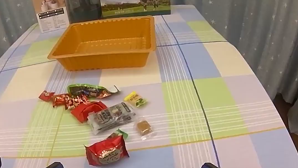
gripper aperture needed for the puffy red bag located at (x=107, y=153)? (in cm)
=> 3.7 cm
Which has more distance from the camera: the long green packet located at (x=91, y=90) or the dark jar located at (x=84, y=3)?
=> the dark jar
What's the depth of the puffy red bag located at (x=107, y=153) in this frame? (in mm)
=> 306 mm
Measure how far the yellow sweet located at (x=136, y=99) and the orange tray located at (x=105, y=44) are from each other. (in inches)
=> 11.3 in
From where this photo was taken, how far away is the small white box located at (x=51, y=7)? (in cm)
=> 71.2 cm
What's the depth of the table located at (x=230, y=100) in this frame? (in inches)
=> 16.0 in
